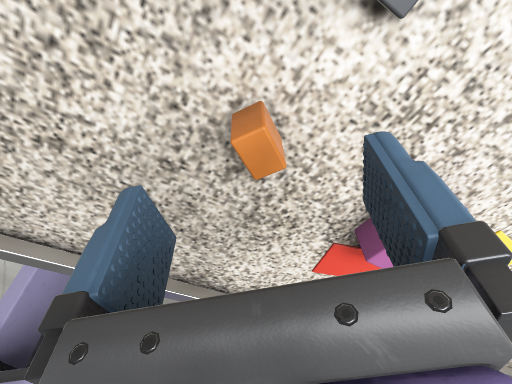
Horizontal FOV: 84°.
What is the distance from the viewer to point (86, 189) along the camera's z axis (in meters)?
0.22

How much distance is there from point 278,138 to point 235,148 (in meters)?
0.03

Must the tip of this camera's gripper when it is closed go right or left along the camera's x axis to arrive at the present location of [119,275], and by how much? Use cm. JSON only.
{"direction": "left", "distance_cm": 4.7}

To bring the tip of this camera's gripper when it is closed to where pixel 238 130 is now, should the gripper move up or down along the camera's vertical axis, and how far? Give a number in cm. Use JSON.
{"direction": "up", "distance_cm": 3.5}

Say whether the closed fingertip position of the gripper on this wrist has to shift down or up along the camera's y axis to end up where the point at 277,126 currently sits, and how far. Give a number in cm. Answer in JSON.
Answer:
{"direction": "up", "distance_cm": 4.4}

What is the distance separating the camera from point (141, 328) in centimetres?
6.7

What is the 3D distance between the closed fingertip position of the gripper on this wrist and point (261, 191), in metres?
0.10

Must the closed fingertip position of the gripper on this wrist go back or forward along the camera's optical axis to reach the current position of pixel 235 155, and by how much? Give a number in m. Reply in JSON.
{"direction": "forward", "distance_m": 0.072}

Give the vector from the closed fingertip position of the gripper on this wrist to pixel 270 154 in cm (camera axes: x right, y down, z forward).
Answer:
(0.8, -2.2, 3.1)

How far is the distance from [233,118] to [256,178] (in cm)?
3.9

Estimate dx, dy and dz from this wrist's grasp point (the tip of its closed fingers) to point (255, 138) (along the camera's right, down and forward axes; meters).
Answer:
(-0.001, -0.029, 0.024)

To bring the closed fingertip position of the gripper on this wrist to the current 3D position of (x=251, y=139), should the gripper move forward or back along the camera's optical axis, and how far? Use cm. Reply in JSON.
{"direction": "forward", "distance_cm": 2.4}

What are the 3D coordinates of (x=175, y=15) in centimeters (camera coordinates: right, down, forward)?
(-4.1, -8.9, 14.5)

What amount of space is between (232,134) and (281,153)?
0.03 m

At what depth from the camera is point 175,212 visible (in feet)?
0.79

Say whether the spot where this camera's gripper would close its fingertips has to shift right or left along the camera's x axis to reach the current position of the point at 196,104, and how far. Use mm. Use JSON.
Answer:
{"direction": "left", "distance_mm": 37}

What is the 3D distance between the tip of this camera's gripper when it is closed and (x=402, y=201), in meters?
0.06

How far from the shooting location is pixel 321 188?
227 millimetres

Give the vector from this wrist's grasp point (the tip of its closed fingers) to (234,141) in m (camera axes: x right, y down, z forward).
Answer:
(-0.012, -0.028, 0.025)

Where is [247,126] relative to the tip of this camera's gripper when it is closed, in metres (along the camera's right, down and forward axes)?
(-0.005, -0.037, 0.028)
